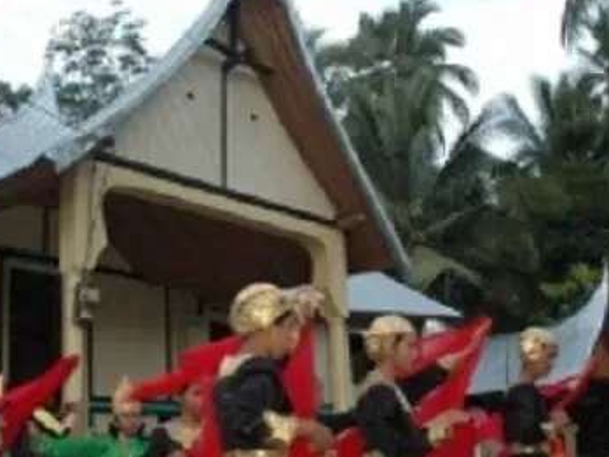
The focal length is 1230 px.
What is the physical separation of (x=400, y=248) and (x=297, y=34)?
2.81m

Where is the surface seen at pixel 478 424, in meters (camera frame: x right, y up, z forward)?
(0.94, -1.06, 6.61)

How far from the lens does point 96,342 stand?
534 inches

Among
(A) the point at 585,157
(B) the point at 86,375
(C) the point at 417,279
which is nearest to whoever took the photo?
(B) the point at 86,375

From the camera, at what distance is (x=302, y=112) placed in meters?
13.7

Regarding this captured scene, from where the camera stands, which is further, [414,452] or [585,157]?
[585,157]

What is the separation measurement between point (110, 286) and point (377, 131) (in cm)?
1309

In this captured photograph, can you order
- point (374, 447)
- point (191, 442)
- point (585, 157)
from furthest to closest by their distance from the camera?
point (585, 157) > point (191, 442) > point (374, 447)

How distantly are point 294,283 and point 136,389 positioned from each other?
368 inches

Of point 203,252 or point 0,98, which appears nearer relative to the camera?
point 203,252

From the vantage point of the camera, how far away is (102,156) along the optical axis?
11.1m

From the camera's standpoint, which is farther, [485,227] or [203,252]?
[485,227]

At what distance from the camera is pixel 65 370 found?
252 inches

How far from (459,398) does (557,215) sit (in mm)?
19105

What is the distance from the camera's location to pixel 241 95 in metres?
13.4

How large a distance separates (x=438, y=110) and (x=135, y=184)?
1818 cm

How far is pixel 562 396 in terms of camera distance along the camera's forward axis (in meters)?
7.18

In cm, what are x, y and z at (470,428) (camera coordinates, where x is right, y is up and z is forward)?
(87, -105, 643)

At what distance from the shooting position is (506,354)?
1798cm

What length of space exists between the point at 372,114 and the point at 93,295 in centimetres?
1619

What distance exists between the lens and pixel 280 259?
582 inches

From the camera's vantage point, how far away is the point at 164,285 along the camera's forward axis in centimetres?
1445

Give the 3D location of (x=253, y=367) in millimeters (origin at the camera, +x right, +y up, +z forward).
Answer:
(-175, -480, 4246)
